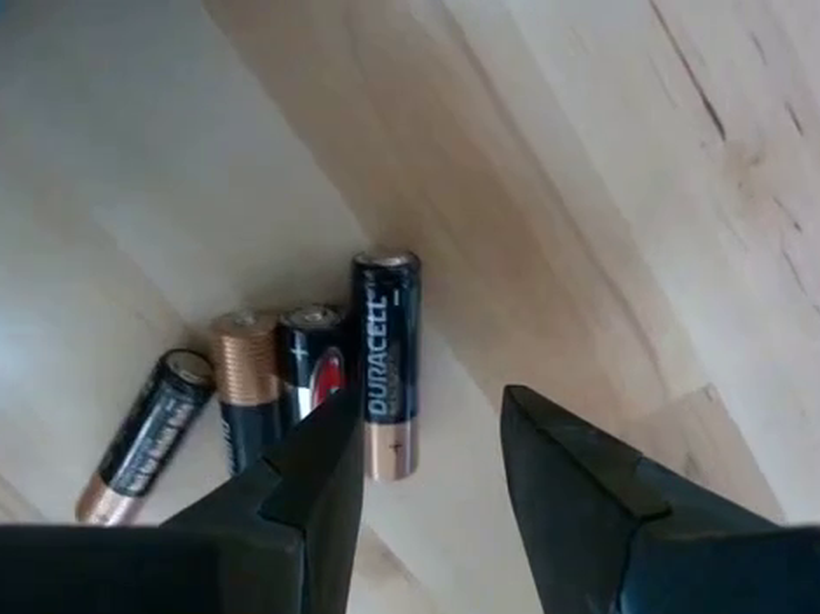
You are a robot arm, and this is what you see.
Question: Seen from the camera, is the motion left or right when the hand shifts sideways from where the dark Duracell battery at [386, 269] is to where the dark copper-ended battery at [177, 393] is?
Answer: Left.

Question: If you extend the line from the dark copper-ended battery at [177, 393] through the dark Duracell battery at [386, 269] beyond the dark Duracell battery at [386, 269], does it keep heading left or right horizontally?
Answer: Right.

